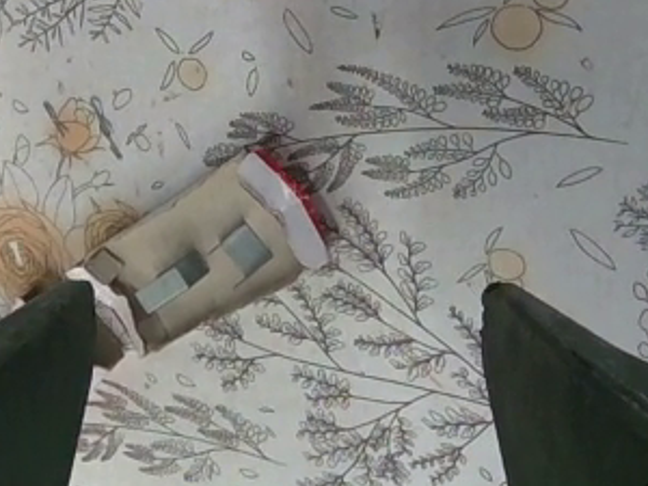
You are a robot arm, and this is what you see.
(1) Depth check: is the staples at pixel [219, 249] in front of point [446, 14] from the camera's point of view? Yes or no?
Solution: No
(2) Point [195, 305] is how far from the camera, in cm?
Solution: Approx. 25.2 cm
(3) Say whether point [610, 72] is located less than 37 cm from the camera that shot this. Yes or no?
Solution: Yes
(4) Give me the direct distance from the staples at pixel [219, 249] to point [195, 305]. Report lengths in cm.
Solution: Approx. 2.0 cm
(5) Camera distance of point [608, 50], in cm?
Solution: Approx. 19.0 cm
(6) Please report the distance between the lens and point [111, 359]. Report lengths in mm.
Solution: Approx. 274 mm
